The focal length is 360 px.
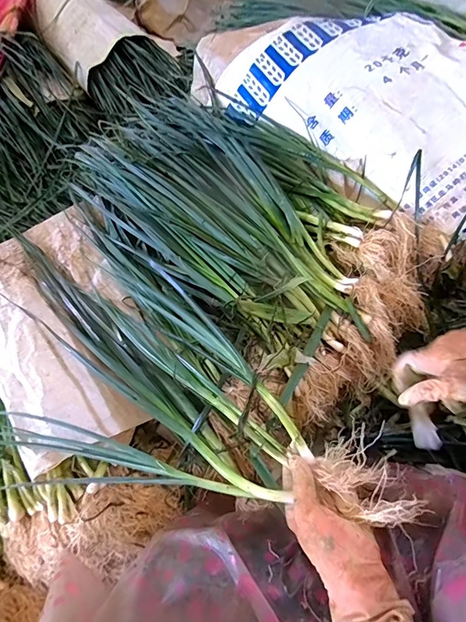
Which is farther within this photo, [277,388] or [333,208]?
[333,208]

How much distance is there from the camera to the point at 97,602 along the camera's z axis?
450mm

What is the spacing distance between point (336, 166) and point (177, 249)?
1.129ft

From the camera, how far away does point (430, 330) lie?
653 millimetres

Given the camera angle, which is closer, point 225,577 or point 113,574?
point 225,577

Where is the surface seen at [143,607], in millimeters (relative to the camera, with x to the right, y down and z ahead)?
(-88, 290, 355)

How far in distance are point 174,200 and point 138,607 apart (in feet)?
1.910

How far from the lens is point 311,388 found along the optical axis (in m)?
0.561

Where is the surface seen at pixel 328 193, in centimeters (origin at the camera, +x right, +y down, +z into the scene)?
(17.8, -21.8, 67.4)

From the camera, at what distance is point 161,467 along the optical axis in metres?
0.459

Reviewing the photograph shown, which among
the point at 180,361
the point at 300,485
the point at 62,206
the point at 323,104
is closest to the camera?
the point at 300,485

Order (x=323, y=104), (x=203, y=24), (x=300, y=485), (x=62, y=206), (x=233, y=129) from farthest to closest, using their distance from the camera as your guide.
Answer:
(x=203, y=24)
(x=62, y=206)
(x=233, y=129)
(x=323, y=104)
(x=300, y=485)

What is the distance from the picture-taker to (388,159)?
0.658m

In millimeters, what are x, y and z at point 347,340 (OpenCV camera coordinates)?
(181, 47, 572)

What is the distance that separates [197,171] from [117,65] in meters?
0.771

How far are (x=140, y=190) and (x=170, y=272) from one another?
0.549 ft

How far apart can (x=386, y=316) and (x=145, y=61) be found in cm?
118.0

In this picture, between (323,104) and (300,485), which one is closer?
(300,485)

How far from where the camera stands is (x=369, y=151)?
0.672 m

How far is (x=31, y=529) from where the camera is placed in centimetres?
58.4

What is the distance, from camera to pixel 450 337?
0.383 metres

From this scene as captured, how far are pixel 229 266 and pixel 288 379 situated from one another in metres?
0.212

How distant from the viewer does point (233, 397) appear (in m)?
0.560
